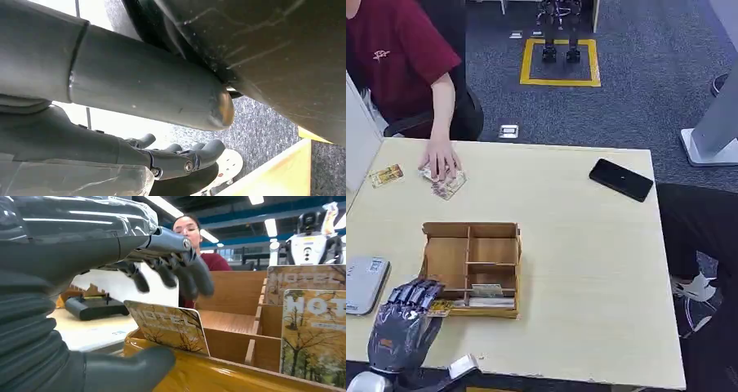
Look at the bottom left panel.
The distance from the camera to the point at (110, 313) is 55.9 cm.
